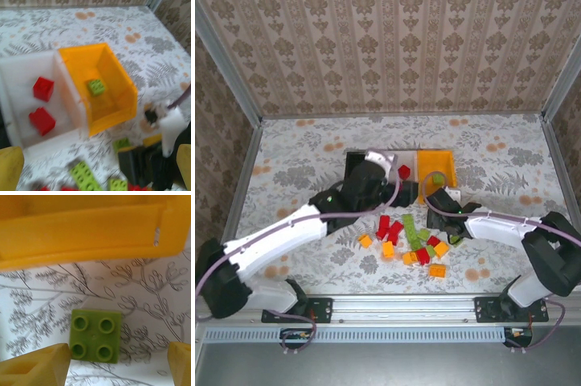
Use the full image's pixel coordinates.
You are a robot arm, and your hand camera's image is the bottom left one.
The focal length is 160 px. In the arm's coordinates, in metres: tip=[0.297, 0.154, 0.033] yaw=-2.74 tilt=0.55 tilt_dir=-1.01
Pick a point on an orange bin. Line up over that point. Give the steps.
Orange bin: at (88, 231)
Spot straight below the gripper: (119, 347)
Offset right in the picture ≈ -0.013 m
Offset up in the picture ≈ 0.064 m
Picture right, in the arm's axes = (cos(yaw), sin(yaw)) = (cos(-2.74), sin(-2.74)) = (-0.920, -0.391)
Picture up, in the arm's axes = (-sin(yaw), cos(yaw)) = (0.391, -0.920)
Move = offset right × picture right + offset up × picture up = -0.013 × (-0.920, -0.391) + 0.064 × (0.391, -0.920) = (0.037, -0.054) m
Target = tip + move = (0.297, 0.154) + (0.037, -0.054) = (0.334, 0.100) m
Distance to move = √(0.037² + (-0.054)²) = 0.065 m
Already lined up (within 0.02 m)? 0.065 ≥ 0.02, so no
